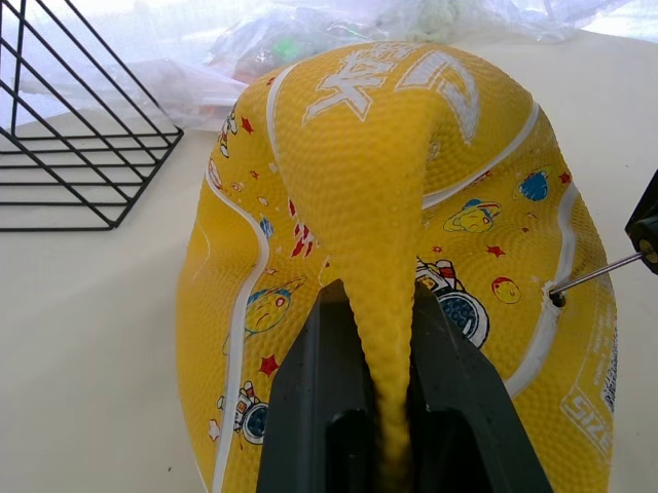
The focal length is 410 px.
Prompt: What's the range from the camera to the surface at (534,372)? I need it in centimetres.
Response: 9.8

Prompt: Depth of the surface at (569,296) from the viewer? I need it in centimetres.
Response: 11.5

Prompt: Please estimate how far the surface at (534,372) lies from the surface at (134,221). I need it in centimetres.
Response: 28.9

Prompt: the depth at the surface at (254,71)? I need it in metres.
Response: 0.447

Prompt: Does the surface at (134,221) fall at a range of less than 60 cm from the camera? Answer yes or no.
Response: Yes.

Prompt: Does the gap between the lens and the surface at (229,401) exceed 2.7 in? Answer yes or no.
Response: Yes.

